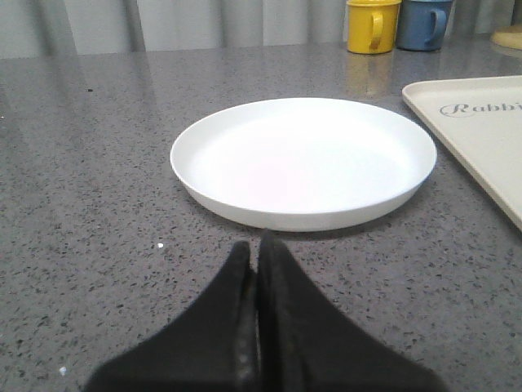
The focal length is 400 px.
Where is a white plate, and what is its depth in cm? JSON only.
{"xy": [303, 160], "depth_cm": 30.6}
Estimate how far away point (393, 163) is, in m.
0.292
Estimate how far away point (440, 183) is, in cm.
27.0
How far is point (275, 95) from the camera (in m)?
0.457
